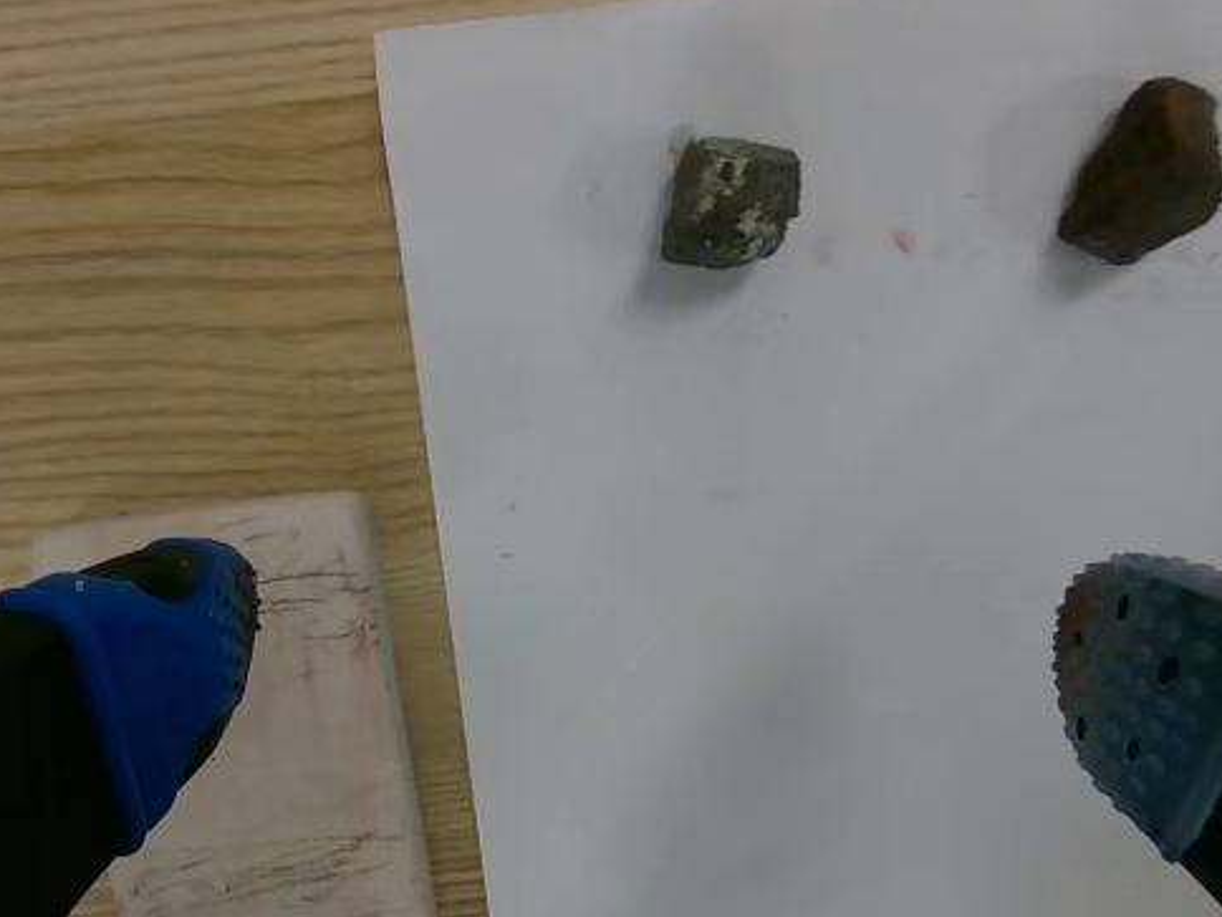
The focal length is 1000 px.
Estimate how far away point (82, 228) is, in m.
0.176
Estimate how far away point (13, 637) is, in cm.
8.3
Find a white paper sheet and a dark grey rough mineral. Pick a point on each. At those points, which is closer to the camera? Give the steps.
White paper sheet: at (773, 511), depth ≈ 19.1 cm
Dark grey rough mineral: at (733, 195), depth ≈ 15.5 cm
Depths: 15.5 < 19.1
Closer: dark grey rough mineral
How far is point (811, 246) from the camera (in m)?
0.177
